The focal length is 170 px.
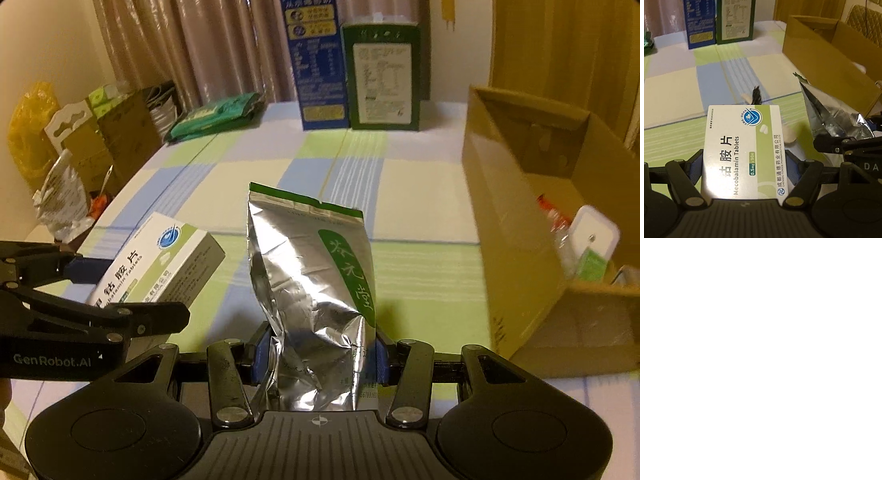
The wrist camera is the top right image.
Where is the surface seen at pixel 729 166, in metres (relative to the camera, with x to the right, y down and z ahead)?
(-0.026, 0.038, 0.130)

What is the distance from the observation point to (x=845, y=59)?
29.1 cm

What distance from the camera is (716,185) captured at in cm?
12.2

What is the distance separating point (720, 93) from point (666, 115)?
0.424 feet

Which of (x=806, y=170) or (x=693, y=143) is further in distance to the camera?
(x=693, y=143)

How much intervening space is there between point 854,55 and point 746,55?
35.3 cm

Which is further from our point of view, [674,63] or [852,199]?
[674,63]

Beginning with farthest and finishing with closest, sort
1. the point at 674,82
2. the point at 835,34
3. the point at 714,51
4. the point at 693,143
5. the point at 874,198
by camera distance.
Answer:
the point at 835,34
the point at 714,51
the point at 674,82
the point at 693,143
the point at 874,198

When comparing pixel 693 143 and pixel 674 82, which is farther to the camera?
pixel 674 82

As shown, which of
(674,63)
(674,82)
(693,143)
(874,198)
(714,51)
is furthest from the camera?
(714,51)

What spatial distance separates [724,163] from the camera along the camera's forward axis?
0.131m

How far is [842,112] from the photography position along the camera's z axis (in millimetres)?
173

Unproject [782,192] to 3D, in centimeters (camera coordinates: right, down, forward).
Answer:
(1.7, 5.7, 12.5)

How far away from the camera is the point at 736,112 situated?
0.156 meters

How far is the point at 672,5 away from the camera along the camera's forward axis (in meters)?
0.997

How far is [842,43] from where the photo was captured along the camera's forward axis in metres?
0.511

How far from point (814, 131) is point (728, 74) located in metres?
0.300

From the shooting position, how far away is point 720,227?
0.049 m

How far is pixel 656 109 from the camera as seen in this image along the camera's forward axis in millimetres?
313

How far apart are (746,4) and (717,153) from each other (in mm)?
479

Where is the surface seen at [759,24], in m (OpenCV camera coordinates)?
(-0.009, -0.406, 0.656)

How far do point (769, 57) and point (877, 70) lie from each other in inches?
13.25

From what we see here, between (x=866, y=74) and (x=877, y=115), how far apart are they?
1.185ft
